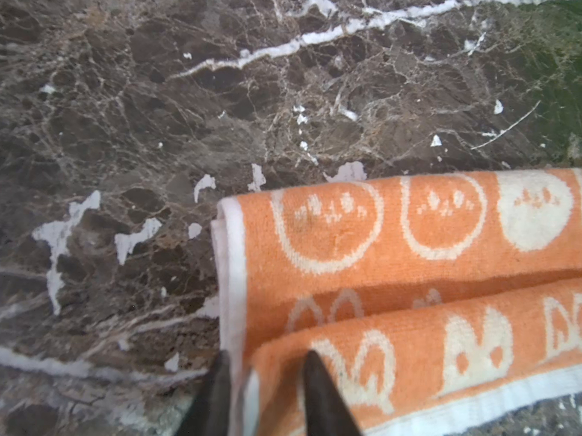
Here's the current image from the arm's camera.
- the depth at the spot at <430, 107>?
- 16.6 cm
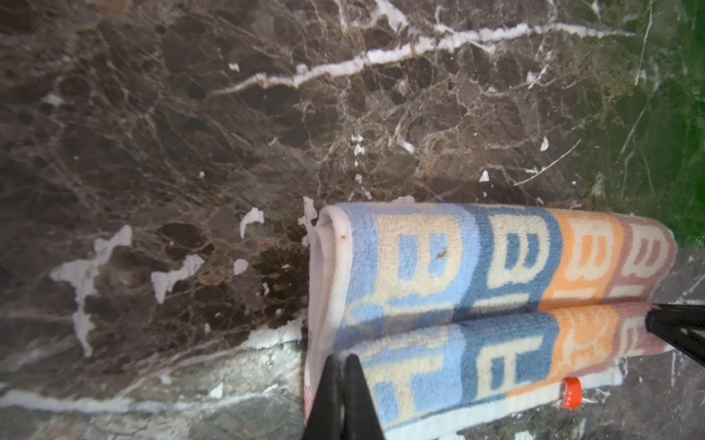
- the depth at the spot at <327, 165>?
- 11.7 cm
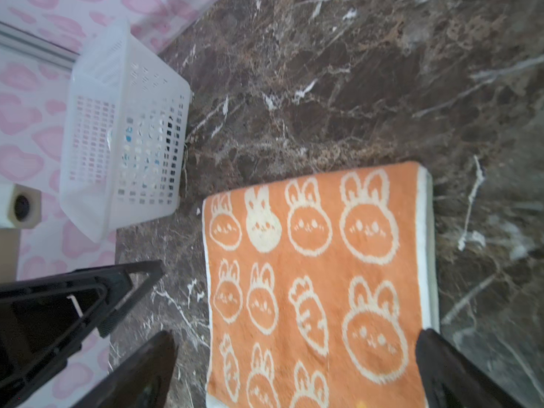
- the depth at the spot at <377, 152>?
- 18.9 cm
